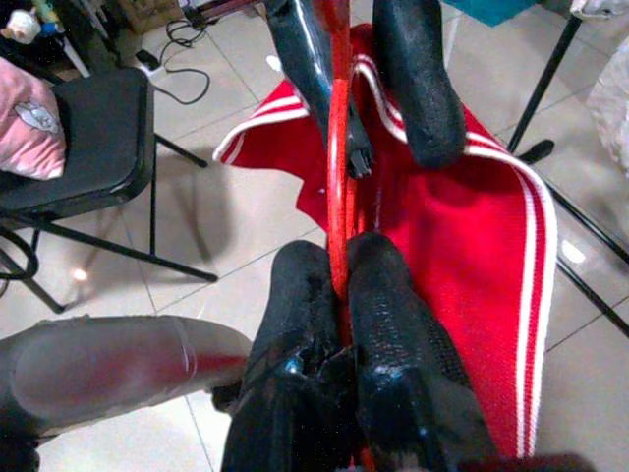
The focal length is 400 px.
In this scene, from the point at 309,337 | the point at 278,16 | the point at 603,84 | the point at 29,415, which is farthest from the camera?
the point at 603,84

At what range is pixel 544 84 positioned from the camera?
770mm

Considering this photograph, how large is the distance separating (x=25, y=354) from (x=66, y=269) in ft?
2.801

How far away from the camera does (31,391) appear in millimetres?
299

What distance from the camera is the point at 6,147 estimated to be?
0.715 meters

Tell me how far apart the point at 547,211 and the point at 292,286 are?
7.7 centimetres

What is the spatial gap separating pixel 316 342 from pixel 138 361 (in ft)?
1.204

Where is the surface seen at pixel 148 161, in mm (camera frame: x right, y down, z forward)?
(-340, -141, 810)

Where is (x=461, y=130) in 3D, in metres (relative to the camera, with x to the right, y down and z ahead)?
(0.041, -0.028, 0.112)

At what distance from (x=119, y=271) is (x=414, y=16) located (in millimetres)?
1089

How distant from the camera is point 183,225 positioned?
1.098 metres

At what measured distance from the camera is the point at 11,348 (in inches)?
12.19

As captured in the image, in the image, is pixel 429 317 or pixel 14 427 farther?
pixel 14 427

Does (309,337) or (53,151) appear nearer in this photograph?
(309,337)

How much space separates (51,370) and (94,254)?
2.776ft

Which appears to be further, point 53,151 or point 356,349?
point 53,151

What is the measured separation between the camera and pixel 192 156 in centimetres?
118.6

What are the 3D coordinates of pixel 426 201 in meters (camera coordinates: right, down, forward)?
(0.040, -0.011, 0.141)

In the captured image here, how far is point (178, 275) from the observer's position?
3.385ft

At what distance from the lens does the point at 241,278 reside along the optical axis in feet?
3.349

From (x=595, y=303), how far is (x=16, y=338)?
1130 millimetres

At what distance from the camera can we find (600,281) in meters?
0.989

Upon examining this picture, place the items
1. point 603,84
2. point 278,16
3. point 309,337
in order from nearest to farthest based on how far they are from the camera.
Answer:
point 309,337, point 278,16, point 603,84
